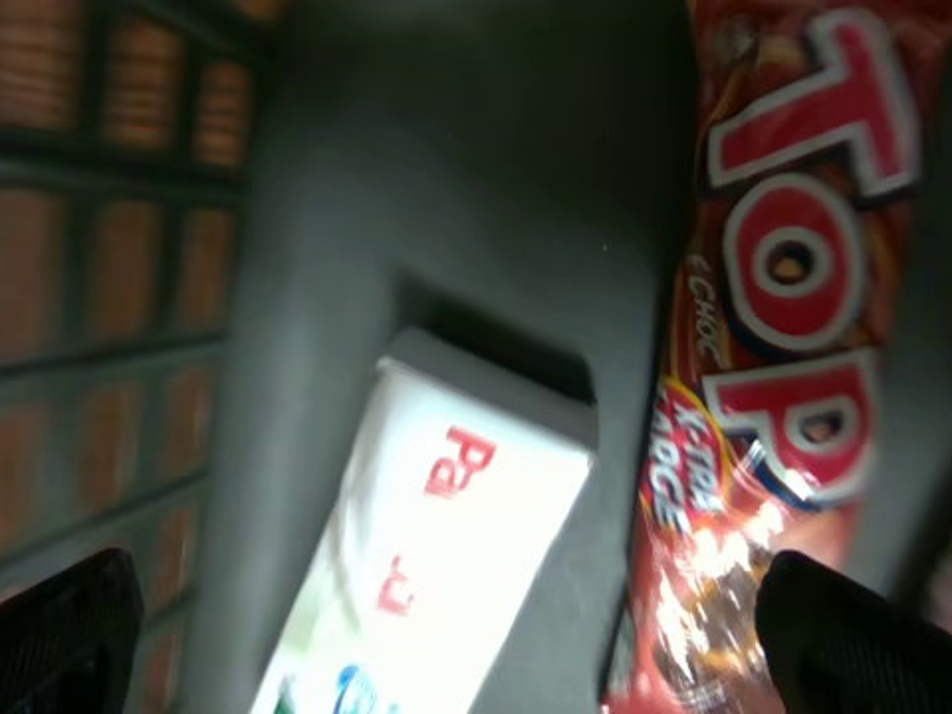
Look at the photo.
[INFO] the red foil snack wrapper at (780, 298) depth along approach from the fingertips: 5.0 centimeters
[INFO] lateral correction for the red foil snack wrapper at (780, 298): right 6.7 centimeters
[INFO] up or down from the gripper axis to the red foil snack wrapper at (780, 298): up
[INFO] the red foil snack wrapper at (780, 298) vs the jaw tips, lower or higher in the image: higher
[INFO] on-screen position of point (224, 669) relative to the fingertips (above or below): below
